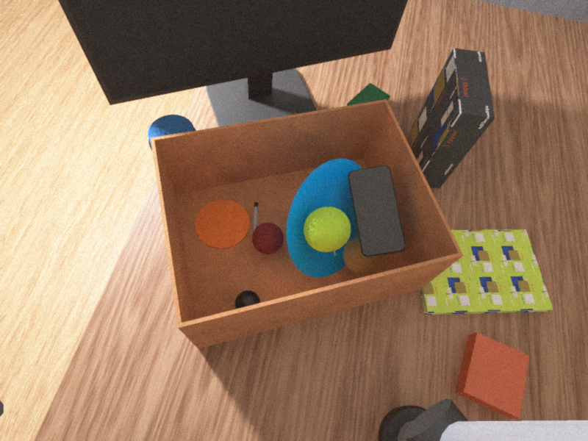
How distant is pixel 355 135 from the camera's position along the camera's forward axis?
0.738 m

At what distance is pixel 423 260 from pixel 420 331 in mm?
125

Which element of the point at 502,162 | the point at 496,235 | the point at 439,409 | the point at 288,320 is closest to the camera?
the point at 439,409

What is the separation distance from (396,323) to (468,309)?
13.0 cm

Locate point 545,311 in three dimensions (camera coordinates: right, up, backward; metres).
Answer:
(0.455, -0.164, -0.701)

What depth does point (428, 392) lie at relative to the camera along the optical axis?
62.6 cm

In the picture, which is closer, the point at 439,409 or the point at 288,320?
the point at 439,409

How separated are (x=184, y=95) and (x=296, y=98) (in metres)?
1.321

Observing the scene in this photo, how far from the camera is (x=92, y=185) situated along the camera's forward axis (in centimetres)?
173.5

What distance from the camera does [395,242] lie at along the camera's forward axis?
2.034 ft

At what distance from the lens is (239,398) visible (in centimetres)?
60.2

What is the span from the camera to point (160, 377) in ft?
1.991

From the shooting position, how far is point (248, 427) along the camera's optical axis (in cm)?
58.5

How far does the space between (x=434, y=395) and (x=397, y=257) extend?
9.37 inches

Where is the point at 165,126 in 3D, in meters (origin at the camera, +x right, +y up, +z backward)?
(-0.223, 0.164, -0.673)

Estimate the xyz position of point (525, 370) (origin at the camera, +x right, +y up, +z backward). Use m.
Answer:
(0.372, -0.240, -0.622)

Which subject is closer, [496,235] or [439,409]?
[439,409]

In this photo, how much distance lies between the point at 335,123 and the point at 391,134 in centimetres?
10.0

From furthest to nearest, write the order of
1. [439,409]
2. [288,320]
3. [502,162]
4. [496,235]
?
[502,162], [496,235], [288,320], [439,409]

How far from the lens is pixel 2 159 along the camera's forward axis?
1.760 metres

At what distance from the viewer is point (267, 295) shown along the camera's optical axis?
67.4cm

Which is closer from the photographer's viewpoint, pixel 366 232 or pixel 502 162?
pixel 366 232

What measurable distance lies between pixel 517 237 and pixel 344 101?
46.6cm
